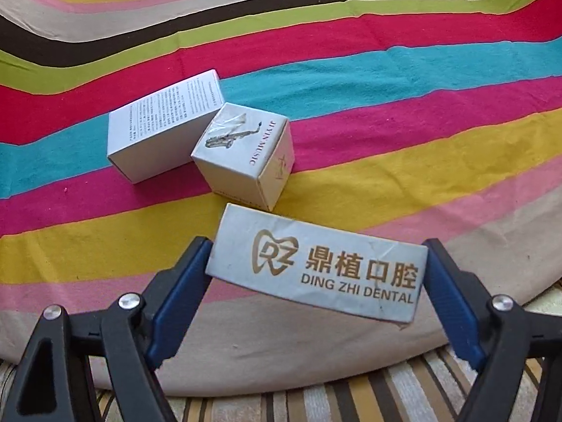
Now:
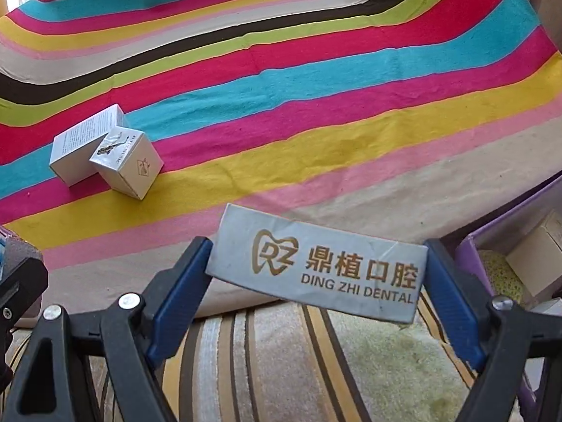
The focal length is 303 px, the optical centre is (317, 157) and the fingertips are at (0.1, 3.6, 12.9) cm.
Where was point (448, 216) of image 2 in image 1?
out of view
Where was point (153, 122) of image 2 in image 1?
[260, 98]
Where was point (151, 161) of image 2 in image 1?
[288, 158]
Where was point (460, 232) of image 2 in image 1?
out of view
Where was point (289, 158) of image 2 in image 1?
[459, 162]
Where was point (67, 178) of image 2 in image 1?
[133, 171]
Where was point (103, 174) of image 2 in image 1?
[206, 172]
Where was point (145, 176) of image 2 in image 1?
[280, 179]
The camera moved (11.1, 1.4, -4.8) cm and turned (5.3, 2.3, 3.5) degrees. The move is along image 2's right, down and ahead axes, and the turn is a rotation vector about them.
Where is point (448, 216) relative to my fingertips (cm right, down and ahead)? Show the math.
Same point in image 1: out of view, so can't triangulate
Depth by eye ~ 20.4 cm
Right of the camera ~ 9.6 cm
Down from the camera ~ 4.3 cm
From the fingertips = (right, down, depth) - fingertips = (9.6, 4.3, 20.4) - (0.1, 3.6, 12.9) = (9.5, 0.7, 7.5) cm
Between the fingers? no
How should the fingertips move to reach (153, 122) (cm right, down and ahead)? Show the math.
Same point in image 1: (260, 98)
Lens distortion: too large to triangulate
Depth by eye ~ 27.4 cm
Right of the camera ~ -16.7 cm
Down from the camera ~ -3.5 cm
From the fingertips = (right, down, depth) - fingertips = (-16.7, -3.5, 27.4) - (0.1, 3.6, 12.9) = (-16.8, -7.1, 14.5) cm
Between the fingers? no
